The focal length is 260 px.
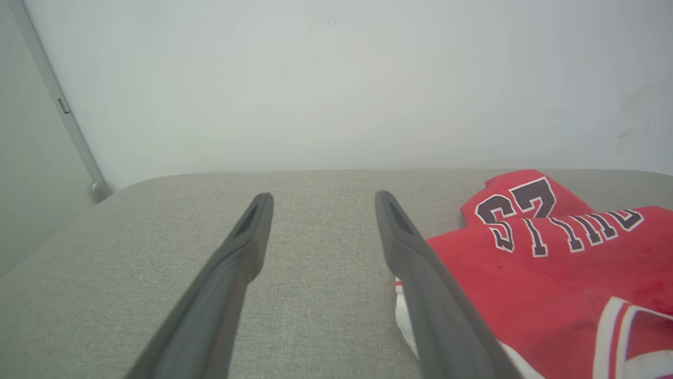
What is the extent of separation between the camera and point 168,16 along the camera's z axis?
52.0cm

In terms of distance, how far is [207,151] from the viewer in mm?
663

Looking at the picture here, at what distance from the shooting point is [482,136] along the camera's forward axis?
634mm

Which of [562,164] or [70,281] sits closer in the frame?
[70,281]

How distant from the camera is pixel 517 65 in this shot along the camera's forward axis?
55.6 centimetres

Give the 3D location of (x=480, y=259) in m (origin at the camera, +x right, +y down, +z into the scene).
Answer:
(0.125, 0.068, 0.220)

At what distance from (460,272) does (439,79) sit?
1.600ft

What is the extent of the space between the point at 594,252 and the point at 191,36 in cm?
72.9

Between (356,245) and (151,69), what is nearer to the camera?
(356,245)

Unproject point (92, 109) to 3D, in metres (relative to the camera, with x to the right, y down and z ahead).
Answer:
(-0.608, -0.180, 0.612)

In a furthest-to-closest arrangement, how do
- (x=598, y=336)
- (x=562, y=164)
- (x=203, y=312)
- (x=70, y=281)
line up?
(x=562, y=164) → (x=70, y=281) → (x=598, y=336) → (x=203, y=312)

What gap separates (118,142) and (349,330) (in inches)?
30.26

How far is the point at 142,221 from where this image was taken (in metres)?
0.344

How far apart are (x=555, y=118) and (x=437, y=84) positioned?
31.7 centimetres

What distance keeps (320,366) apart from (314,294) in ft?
0.194

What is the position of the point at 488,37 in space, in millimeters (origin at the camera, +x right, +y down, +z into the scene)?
(326, -307, 532)

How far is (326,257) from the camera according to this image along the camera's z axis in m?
0.273

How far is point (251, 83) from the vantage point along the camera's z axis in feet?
1.914

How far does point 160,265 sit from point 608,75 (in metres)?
0.935

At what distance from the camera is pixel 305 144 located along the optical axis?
2.129ft

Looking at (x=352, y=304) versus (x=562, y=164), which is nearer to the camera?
(x=352, y=304)

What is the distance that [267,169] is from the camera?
680mm

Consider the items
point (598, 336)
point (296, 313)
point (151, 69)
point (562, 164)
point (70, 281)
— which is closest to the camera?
point (598, 336)
